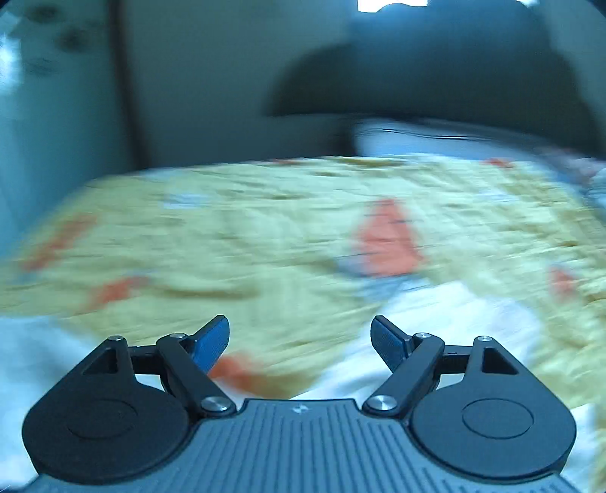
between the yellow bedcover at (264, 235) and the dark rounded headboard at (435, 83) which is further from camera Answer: dark rounded headboard
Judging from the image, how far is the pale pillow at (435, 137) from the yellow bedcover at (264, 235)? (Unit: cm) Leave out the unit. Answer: 82.7
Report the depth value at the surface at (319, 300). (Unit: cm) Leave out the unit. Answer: 27.4
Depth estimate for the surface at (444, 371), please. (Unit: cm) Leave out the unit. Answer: 8.6
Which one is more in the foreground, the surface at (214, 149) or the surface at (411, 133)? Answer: surface at (411, 133)
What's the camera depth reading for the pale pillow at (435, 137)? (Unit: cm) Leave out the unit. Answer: 87.0
